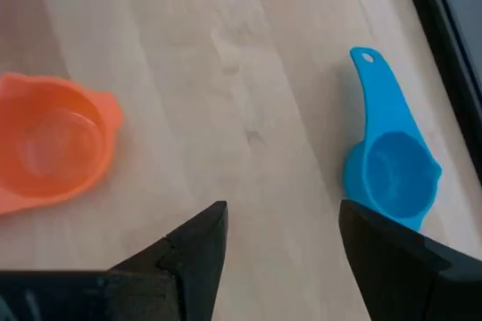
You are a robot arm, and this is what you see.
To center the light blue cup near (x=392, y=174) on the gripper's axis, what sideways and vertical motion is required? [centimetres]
9.0 centimetres to the right and 2.7 centimetres down

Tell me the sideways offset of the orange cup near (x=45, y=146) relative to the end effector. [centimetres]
12.3 centimetres to the left

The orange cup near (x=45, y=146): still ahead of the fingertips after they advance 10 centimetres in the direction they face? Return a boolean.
false

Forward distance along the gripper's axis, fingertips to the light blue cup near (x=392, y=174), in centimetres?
9.9 centimetres

